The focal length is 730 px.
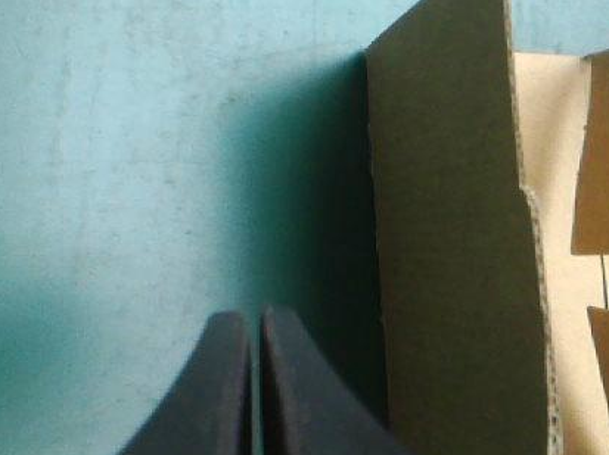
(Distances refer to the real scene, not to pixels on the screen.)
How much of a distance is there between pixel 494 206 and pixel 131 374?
0.121m

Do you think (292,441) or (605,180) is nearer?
(292,441)

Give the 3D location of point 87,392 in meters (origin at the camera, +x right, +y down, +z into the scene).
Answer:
(-0.067, 0.051, 0.225)

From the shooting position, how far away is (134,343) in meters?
0.232

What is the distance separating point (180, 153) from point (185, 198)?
1.5cm

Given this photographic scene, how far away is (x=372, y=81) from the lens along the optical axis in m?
0.271

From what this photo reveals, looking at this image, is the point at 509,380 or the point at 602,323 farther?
the point at 602,323

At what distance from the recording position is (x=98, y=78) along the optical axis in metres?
0.232

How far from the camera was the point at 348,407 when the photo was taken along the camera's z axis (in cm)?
8.8

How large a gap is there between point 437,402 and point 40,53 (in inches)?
6.49

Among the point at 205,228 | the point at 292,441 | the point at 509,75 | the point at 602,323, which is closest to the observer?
the point at 292,441

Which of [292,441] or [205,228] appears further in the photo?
[205,228]

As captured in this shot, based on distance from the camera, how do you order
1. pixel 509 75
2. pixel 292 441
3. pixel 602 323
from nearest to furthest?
1. pixel 292 441
2. pixel 509 75
3. pixel 602 323

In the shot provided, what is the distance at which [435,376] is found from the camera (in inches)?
9.11

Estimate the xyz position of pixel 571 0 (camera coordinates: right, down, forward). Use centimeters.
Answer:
(11.5, -9.9, 32.2)

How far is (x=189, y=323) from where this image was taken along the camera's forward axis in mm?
240

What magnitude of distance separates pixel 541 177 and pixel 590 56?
0.060 metres

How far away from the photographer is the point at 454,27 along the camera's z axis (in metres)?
0.213

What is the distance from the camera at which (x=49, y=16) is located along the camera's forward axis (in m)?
0.226

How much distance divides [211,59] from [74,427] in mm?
128

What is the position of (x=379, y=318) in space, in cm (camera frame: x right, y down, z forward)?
(2.7, 3.3, 27.0)

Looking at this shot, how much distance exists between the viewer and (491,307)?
0.200m
